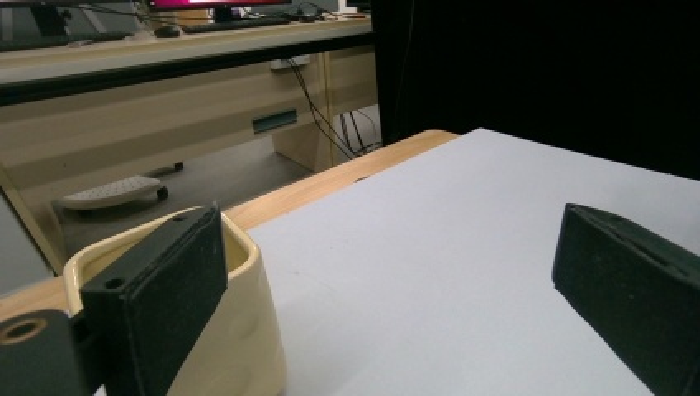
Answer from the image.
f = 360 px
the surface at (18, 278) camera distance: 1164 mm
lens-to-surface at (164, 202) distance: 1774 mm
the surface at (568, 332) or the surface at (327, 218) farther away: The surface at (327, 218)
